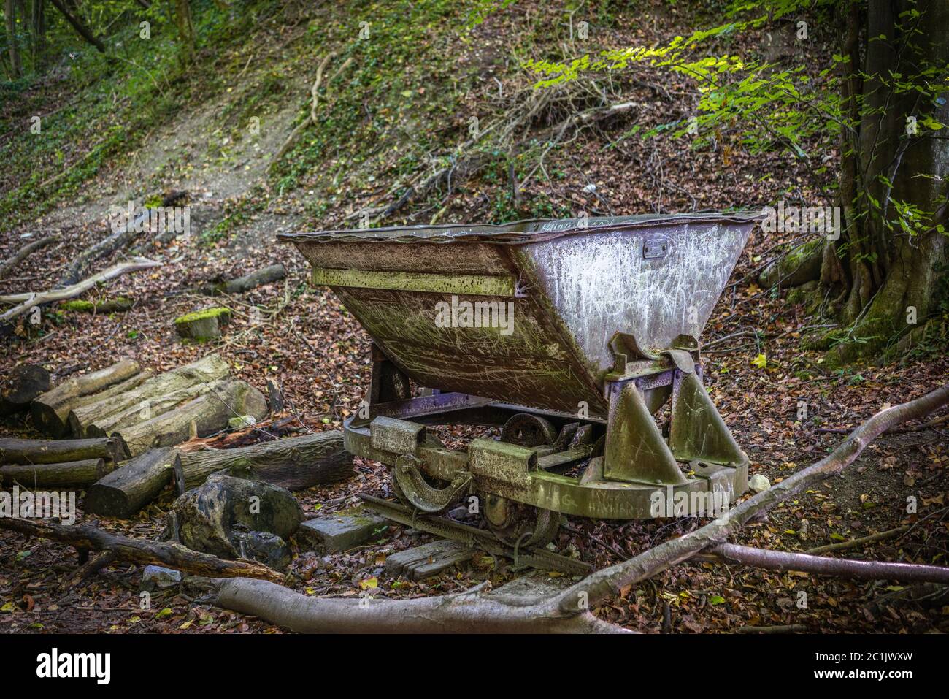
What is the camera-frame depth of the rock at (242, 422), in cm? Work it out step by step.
Opposite edges: (228, 426), (256, 419)
True span across the line of sight ≈ 30.4 cm
Span in pixels = √((256 - 228)² + (426 - 419)²) = 29 px
Focal length ≈ 700 px
Depth = focal length × true span / span in pixels = 700 × 30.4 / 29 = 733.8 cm
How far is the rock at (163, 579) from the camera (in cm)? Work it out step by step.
Opposite edges: (141, 576), (180, 582)
True span across the line of sight ≈ 26.3 cm
Span in pixels = √((180 - 141)² + (582 - 576)²) = 39 px
Depth = focal length × true span / span in pixels = 700 × 26.3 / 39 = 472.1 cm
